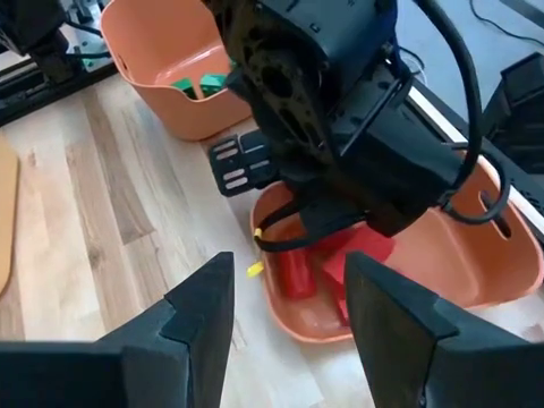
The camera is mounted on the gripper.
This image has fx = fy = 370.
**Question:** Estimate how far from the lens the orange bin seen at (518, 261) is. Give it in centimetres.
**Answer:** 31.2 centimetres, roughly.

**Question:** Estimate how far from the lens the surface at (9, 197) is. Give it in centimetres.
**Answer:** 44.4 centimetres, roughly.

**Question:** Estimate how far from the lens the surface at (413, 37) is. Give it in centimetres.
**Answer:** 171.5 centimetres, roughly.

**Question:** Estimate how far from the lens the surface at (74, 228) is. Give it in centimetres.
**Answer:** 43.6 centimetres, roughly.

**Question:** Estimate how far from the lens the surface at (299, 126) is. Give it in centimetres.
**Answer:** 21.2 centimetres, roughly.

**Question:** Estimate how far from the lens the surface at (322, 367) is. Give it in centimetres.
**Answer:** 33.4 centimetres, roughly.

